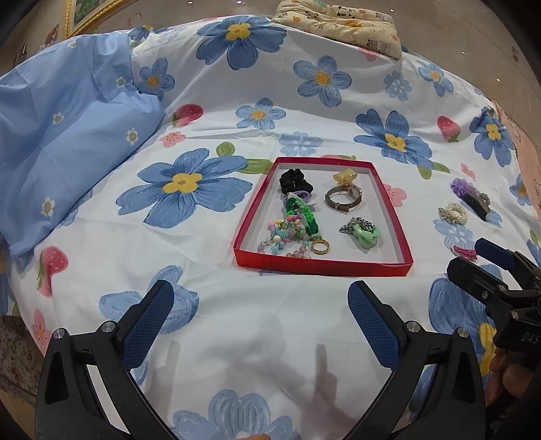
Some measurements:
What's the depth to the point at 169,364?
12.1 cm
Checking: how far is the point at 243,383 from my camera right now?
11.6 cm
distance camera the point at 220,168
43.0 cm
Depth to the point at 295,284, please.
18.0 cm
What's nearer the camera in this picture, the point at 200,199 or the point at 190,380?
the point at 190,380
